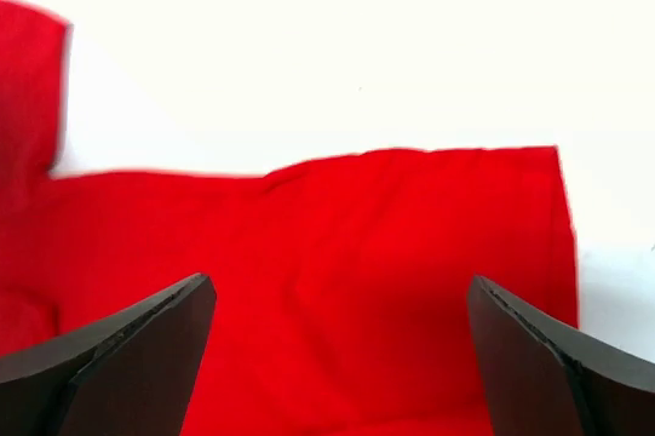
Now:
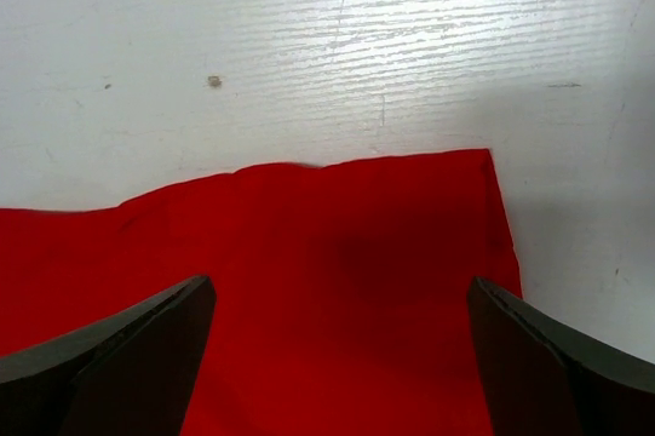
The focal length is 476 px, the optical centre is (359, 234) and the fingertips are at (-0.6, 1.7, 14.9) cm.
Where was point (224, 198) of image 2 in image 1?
[350, 173]
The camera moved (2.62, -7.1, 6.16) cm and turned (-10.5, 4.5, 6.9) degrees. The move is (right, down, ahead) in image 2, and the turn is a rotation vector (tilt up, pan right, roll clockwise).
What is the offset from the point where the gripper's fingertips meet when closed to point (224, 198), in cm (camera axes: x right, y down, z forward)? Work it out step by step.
Same point in image 1: (350, 173)
Lens distortion: small
With the camera's turn undone = (350, 173) rotated by (10.5, -4.5, -6.9) degrees = (298, 85)
Disparity in y = 85 − 198 = -113 px
Pixels from centre = 85 − 234 = -149 px
Depth = (focal length × move down − pixels from centre × move ahead) ÷ disparity = (476 × (-7.1) − (-149) × 6.16) ÷ (-113) = (-3379.6 − (-917.84)) ÷ (-113) = -2461.76 ÷ (-113) = 21.8 cm
Right of the camera = (x − centre x) × depth ÷ focal length = (224 − 359) × 21.8 ÷ 476 = -6.2 cm
Down from the camera = (y − centre y) × depth ÷ focal length = (198 − 234) × 21.8 ÷ 476 = -1.6 cm
Offset = (right, down, depth) − fingertips = (-6.2, -1.6, 21.8) − (-0.6, 1.7, 14.9) = (-5.6, -3.3, 6.9) cm
Between the fingers? no
